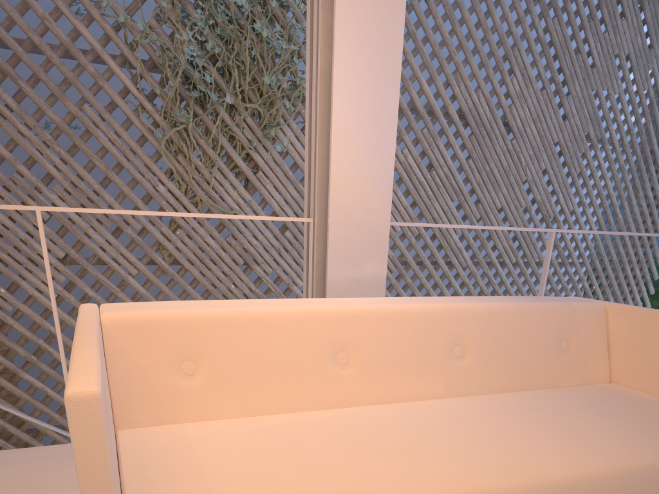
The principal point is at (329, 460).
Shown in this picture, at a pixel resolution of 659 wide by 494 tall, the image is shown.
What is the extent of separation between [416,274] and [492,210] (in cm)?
64

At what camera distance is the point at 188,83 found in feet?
7.56

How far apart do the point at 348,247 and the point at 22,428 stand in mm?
2002

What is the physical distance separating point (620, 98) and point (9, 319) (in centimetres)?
384

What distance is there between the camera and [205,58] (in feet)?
7.32

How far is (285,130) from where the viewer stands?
250 cm

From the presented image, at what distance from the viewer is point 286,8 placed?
2371 mm

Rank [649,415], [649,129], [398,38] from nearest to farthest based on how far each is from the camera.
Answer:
[649,415] < [398,38] < [649,129]

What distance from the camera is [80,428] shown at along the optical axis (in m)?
0.40

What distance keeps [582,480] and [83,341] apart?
23.0 inches

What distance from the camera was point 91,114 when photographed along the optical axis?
2.13 meters

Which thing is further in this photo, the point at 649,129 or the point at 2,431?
the point at 649,129

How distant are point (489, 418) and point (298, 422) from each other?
0.92 feet

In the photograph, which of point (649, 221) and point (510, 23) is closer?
point (510, 23)

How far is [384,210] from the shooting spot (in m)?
1.18

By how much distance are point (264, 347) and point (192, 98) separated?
2039 mm

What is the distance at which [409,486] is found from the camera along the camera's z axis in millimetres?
578

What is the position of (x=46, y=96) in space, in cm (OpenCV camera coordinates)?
(-170, -218, 318)

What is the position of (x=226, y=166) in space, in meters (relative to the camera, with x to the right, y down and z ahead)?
(-0.48, -1.38, 2.49)

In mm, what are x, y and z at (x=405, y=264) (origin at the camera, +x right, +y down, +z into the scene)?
(462, -1182, 3205)

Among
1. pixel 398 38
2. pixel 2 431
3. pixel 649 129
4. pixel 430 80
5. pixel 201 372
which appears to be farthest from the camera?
pixel 649 129

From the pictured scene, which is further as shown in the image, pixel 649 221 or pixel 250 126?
pixel 649 221

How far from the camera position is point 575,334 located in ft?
3.34
